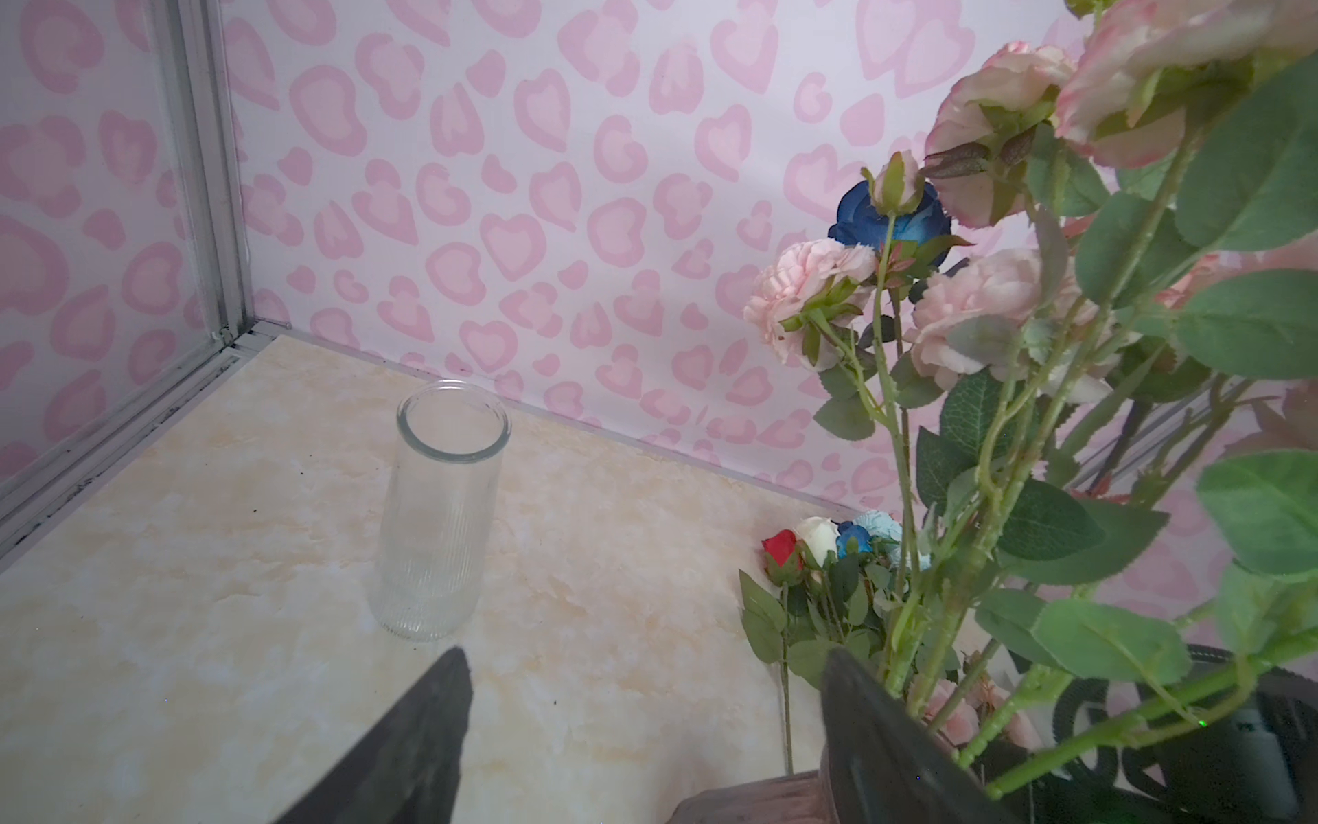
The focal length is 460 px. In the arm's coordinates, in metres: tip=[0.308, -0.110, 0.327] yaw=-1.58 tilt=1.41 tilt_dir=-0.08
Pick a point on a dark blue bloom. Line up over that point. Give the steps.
Dark blue bloom: pixel (862, 227)
Spot straight below the gripper: below the image
Gap right in the image ≈ 0.123 m
Gap up in the image ≈ 0.240 m
Image right, in the arm's axes = (cos(yaw), sin(yaw)) = (cos(-1.58), sin(-1.58)) = (-0.009, -1.000)
Image up, in the arm's axes = (-sin(yaw), cos(yaw)) = (1.000, -0.009)
Move = gap right * image right + gap up * image up = 0.123 * (-0.009, -1.000) + 0.240 * (1.000, -0.009) = (0.239, -0.125) m
New position = tip + move = (0.308, -0.110) + (0.239, -0.125) = (0.547, -0.235) m
Distance to move = sqrt(0.239^2 + (-0.125)^2) = 0.270 m
Lined up to begin with (within 0.02 m)? 0.270 >= 0.02, so no
